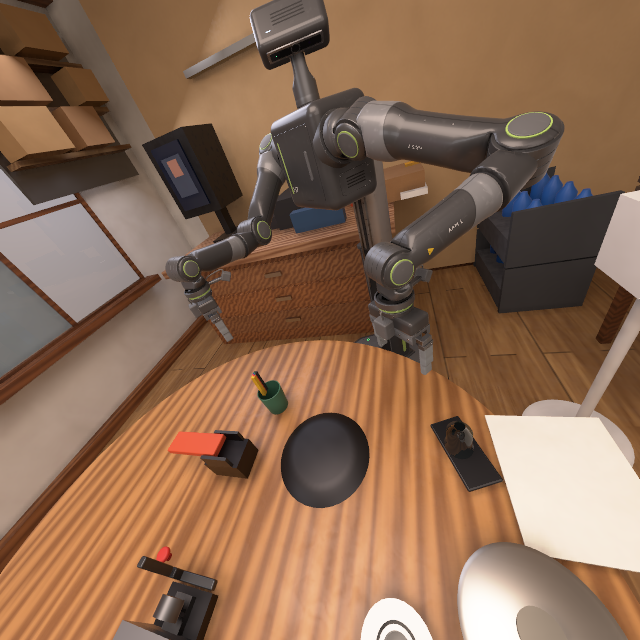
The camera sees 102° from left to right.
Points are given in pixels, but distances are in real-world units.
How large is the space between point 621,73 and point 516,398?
194.7 cm

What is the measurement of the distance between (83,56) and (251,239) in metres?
2.72

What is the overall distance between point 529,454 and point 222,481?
0.69m

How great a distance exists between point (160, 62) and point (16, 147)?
1.11 m

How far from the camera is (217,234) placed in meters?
2.54

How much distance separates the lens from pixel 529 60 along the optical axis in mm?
1502

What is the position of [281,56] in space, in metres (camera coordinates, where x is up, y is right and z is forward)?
(0.661, -0.097, 0.645)

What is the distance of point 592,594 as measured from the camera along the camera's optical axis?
345 millimetres

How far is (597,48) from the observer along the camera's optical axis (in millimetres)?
1426

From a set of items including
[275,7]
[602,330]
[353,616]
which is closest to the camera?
[353,616]

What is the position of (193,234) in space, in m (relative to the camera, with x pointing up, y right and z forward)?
(0.945, -1.398, 2.839)

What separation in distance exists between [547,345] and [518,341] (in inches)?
5.37

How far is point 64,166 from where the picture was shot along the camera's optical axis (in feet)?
5.96

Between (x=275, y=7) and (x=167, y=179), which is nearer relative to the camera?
(x=275, y=7)

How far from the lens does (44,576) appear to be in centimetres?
59.4

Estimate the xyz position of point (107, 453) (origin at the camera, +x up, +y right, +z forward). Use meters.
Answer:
(-0.433, -0.689, 0.834)

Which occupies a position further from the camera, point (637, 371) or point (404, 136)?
point (637, 371)

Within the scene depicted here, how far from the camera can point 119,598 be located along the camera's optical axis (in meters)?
0.52

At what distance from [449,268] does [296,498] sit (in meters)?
2.41

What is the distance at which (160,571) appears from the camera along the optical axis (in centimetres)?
42.2

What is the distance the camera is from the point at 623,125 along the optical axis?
5.222 ft

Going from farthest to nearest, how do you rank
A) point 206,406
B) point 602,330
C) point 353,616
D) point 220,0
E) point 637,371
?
point 220,0 → point 602,330 → point 637,371 → point 206,406 → point 353,616

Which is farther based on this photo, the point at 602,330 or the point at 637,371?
the point at 602,330
